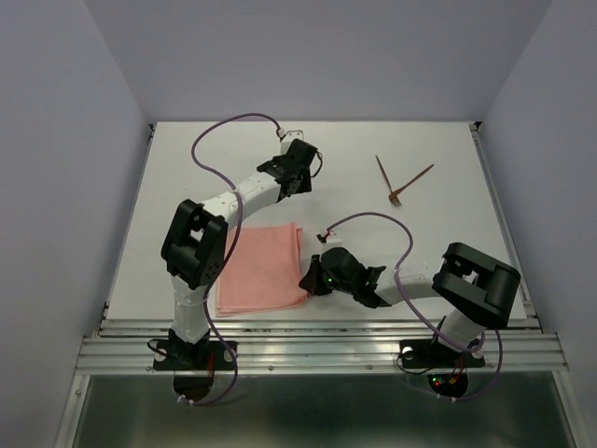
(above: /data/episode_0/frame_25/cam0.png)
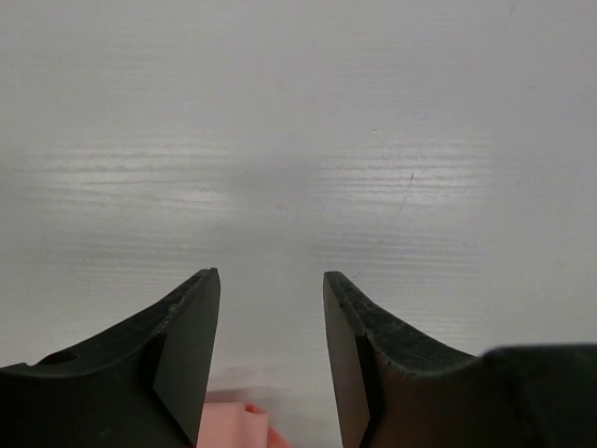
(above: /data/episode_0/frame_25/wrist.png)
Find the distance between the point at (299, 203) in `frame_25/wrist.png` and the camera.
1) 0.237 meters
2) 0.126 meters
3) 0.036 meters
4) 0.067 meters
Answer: 1
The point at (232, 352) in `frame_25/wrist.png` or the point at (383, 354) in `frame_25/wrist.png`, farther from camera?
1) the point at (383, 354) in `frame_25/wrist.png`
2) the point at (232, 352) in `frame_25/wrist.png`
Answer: 2
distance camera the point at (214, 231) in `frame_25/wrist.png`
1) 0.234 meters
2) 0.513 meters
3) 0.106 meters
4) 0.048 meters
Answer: 1
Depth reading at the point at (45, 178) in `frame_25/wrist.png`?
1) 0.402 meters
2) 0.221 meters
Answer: 2
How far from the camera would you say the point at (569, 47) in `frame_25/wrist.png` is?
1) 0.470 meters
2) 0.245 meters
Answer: 2
